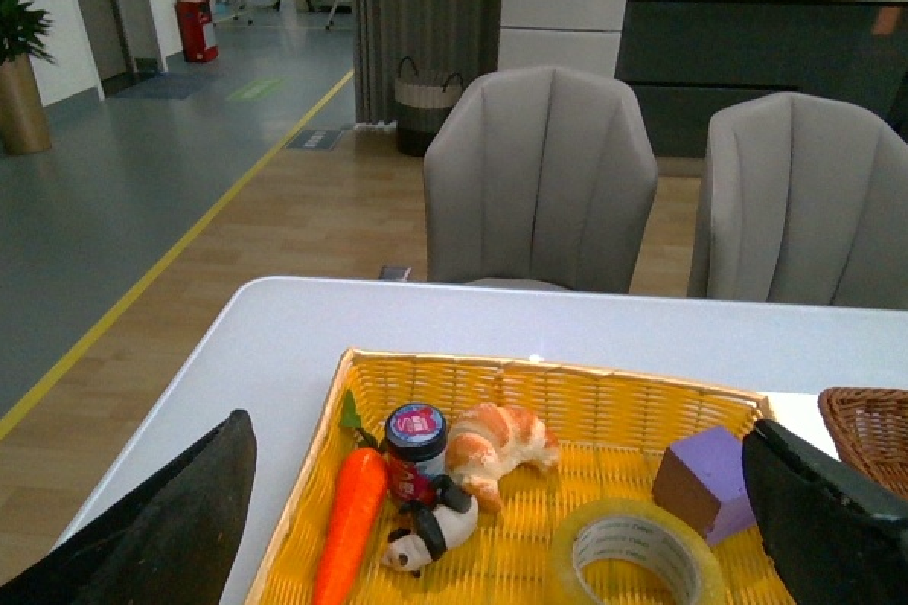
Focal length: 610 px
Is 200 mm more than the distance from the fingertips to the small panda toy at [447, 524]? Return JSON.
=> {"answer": false}
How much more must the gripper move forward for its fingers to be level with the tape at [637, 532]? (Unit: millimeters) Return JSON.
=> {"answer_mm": 220}
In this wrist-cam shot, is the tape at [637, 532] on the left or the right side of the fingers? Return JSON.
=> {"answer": "right"}
